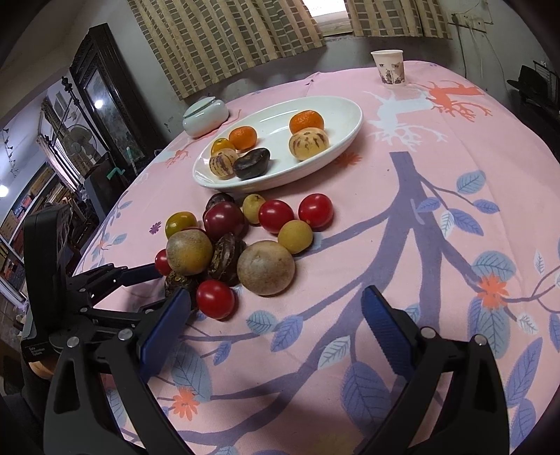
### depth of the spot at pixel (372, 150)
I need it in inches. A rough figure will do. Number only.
9

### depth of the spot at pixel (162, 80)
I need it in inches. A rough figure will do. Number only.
41

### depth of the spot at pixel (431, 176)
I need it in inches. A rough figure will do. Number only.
7

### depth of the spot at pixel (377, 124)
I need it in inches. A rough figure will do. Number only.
10

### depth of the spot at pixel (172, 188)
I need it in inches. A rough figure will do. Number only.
14

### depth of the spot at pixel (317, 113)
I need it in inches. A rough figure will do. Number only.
10

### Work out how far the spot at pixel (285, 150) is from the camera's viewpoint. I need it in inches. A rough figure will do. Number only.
11

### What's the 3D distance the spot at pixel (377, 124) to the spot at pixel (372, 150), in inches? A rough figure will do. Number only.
3

